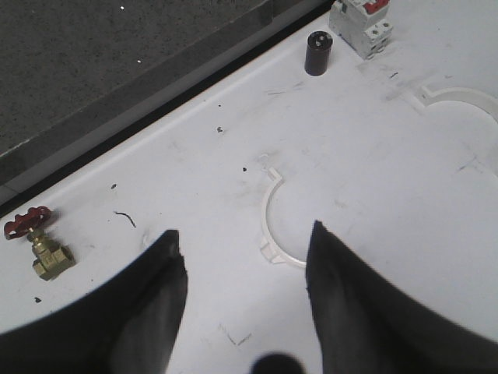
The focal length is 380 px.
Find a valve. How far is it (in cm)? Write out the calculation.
Pixel: (54, 257)
Endpoints: (23, 215), (54, 276)
Span in the image = sqrt((54 - 23)**2 + (276 - 215)**2) = 68 px
Real span ~ 7.4 cm
Depth = focal length * real span / span in the image = 380 * 7.4 / 68 = 41.4 cm
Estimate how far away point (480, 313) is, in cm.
38.6
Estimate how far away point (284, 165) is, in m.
0.461
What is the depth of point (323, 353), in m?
0.104
